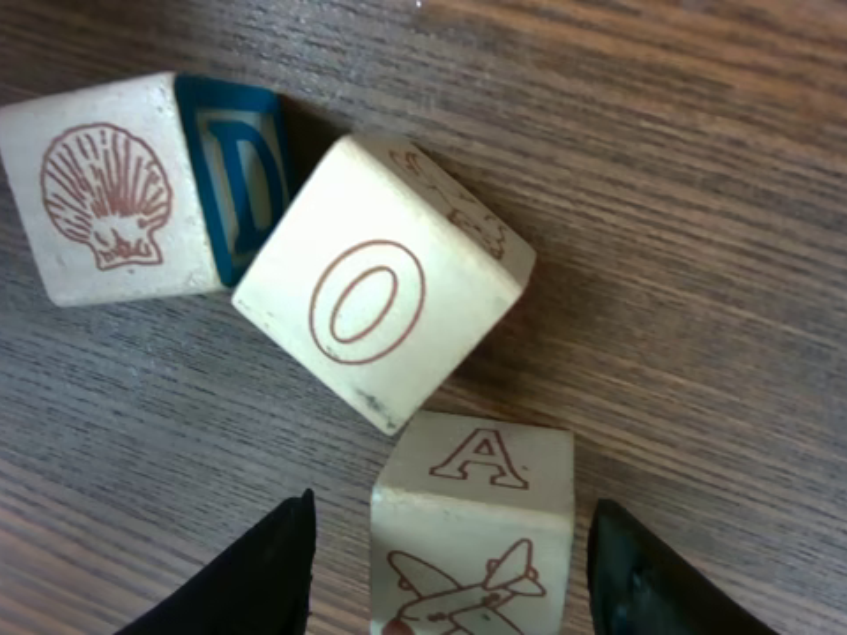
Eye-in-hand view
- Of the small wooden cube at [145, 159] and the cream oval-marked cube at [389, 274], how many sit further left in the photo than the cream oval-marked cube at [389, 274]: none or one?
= one
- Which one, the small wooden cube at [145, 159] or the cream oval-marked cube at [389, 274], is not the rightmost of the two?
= the small wooden cube
